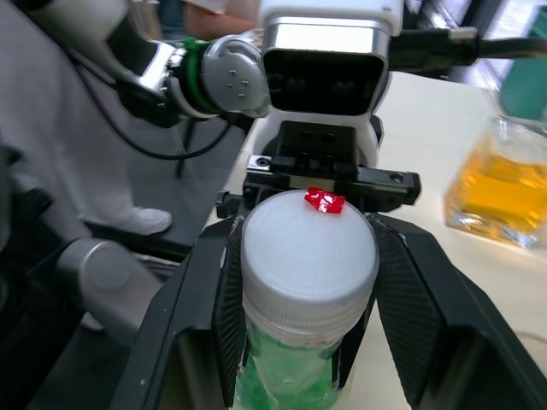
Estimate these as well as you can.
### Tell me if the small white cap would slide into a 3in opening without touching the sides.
yes

